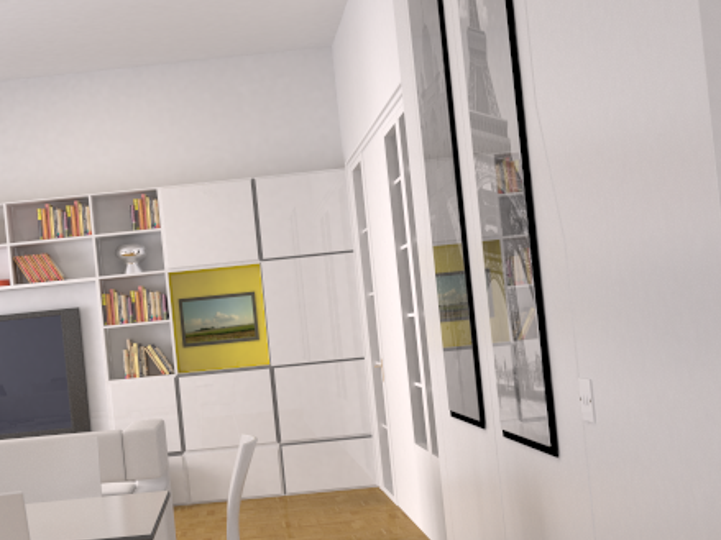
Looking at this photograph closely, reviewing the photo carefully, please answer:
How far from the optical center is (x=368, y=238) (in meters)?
10.2

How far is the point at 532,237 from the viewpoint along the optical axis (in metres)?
4.06

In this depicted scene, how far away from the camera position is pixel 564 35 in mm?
3539

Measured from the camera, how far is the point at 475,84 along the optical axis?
464cm

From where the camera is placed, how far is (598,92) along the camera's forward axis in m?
3.28

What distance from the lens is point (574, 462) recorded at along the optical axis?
386 cm

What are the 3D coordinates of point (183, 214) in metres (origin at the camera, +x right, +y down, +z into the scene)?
(-1.37, -0.43, 11.24)

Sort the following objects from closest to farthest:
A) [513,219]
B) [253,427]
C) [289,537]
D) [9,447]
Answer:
[513,219] → [9,447] → [289,537] → [253,427]

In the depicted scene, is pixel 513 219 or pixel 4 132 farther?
pixel 4 132

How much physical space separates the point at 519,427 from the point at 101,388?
744 centimetres

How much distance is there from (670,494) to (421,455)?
5.51 metres

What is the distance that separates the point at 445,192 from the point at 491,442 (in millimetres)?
964

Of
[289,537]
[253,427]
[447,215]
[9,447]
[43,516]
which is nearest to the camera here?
[43,516]

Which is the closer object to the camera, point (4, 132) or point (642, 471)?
point (642, 471)

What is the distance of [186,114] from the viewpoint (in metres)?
11.7

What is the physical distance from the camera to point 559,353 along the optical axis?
3909 millimetres

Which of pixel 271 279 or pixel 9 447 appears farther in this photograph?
pixel 271 279

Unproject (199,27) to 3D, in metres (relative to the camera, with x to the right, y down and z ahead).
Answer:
(-1.15, -1.74, 10.43)

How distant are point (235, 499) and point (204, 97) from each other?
7.31m

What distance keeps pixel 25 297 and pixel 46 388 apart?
75 cm

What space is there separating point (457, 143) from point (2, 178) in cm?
709

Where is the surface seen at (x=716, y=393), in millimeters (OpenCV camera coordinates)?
(629, 221, 2683)

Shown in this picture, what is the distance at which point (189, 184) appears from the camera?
444 inches
